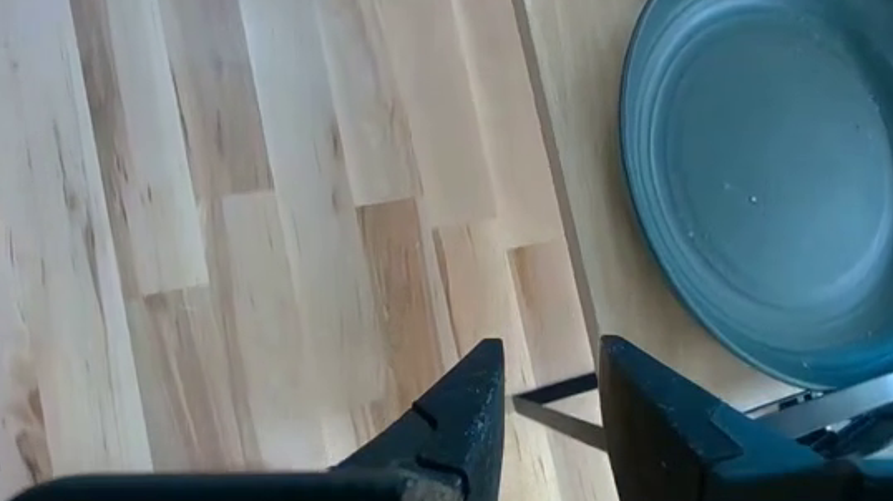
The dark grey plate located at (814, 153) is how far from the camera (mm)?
Somewhere near 236 mm.
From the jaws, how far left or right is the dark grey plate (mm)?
Approximately 128 mm right.
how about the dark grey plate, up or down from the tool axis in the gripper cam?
The answer is up.
